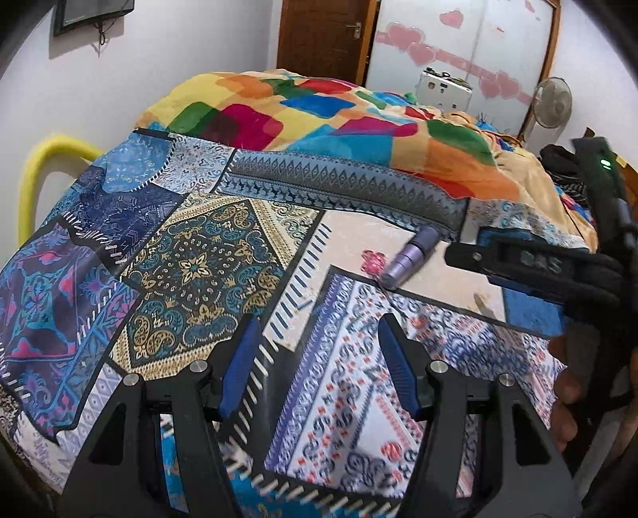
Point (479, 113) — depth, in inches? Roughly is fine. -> 56 in
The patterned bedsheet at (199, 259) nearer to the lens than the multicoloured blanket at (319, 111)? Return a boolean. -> true
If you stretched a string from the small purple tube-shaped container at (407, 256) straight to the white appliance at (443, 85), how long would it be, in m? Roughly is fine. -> 1.57 m
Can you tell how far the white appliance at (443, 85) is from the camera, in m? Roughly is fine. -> 1.11 m
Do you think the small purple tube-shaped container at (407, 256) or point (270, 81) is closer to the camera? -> the small purple tube-shaped container at (407, 256)
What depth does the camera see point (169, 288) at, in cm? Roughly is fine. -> 19 cm
